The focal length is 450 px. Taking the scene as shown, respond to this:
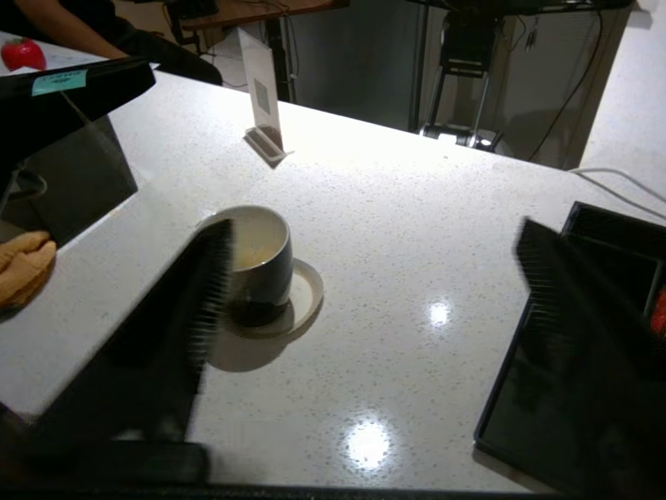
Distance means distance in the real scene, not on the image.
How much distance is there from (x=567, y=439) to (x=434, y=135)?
1.089 m

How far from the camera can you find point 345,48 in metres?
1.696

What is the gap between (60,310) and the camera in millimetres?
488

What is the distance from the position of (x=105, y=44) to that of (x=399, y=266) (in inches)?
44.65

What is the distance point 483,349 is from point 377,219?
21.2 cm

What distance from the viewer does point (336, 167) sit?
641 mm

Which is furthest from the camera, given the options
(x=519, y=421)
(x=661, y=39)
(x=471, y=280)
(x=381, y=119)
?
(x=381, y=119)

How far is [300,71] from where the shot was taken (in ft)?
5.945

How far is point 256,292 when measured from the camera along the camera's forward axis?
40.4 centimetres

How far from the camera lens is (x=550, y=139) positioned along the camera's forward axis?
1.664m

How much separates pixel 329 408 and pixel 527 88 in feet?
5.152

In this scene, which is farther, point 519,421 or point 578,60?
point 578,60

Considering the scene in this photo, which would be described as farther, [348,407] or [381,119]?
[381,119]

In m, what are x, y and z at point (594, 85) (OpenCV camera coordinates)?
(0.831, -0.522, 1.406)

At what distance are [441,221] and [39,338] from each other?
1.507 ft

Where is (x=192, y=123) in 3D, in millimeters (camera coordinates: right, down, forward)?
(-240, -215, 769)

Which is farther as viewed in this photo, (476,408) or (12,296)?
(12,296)

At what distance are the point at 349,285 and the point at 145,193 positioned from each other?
342mm

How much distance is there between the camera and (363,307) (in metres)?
0.464

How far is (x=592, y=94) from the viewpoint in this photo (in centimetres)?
140.8

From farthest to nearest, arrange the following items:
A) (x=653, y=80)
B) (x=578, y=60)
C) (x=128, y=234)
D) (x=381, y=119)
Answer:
(x=381, y=119) > (x=578, y=60) > (x=653, y=80) > (x=128, y=234)

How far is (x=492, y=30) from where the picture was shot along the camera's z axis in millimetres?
1190

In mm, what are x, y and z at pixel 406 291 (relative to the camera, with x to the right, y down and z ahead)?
(78, 44, 474)
